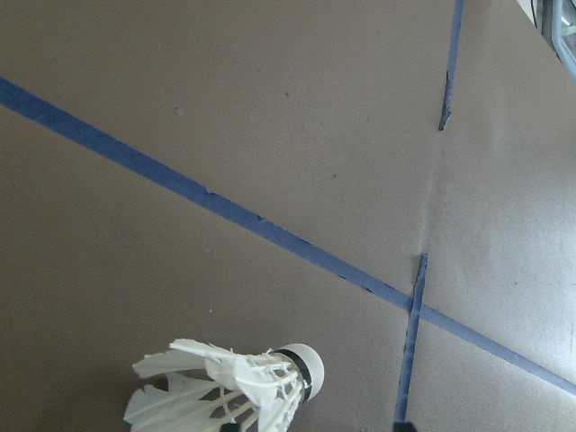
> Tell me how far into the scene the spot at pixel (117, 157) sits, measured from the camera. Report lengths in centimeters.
19 centimeters
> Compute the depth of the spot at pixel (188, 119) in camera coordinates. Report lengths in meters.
0.21 meters
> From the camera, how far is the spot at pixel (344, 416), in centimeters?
24 centimeters
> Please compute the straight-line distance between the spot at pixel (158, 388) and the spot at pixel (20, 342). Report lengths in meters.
0.06 meters
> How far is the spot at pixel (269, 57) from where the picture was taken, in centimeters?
25 centimeters
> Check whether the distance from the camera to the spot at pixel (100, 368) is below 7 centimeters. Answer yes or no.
no
